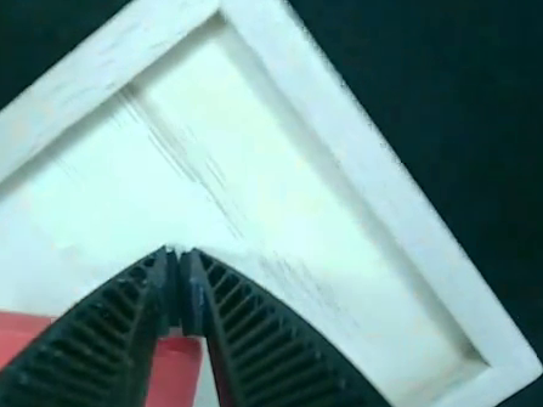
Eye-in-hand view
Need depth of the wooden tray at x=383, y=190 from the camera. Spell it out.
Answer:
thirteen centimetres
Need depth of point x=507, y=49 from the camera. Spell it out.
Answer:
twelve centimetres
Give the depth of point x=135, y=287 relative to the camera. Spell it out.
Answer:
eleven centimetres
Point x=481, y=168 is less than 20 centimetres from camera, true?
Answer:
yep
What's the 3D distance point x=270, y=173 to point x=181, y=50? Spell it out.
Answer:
three centimetres
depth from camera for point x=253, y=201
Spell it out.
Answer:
thirteen centimetres
